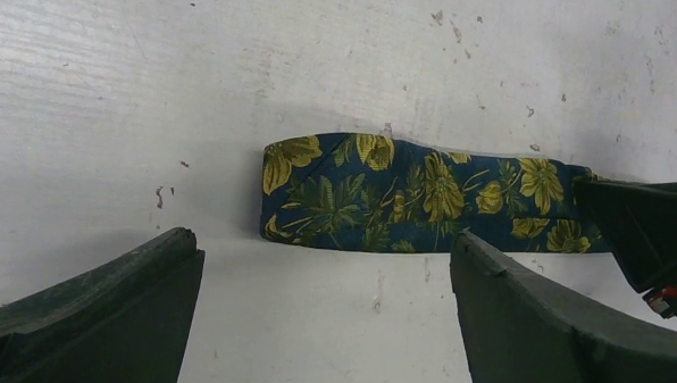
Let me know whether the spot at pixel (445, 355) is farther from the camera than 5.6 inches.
yes
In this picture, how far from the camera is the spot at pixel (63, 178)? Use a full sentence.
The z-distance from the camera to the spot at pixel (63, 178) is 6.9 inches.
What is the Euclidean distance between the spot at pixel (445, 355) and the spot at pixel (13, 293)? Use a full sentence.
The spot at pixel (445, 355) and the spot at pixel (13, 293) sit about 8.8 inches from each other.
